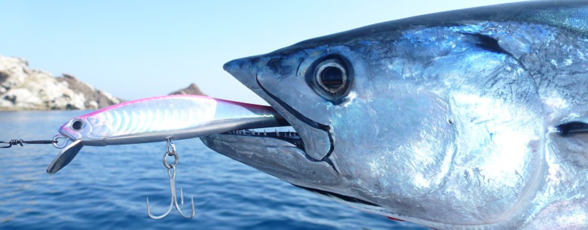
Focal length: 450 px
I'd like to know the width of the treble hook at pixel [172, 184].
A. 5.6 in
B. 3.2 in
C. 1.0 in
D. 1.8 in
C
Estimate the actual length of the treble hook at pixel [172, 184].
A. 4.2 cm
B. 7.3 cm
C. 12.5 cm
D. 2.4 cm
A
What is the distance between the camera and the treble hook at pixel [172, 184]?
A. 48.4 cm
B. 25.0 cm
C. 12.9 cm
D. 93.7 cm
B
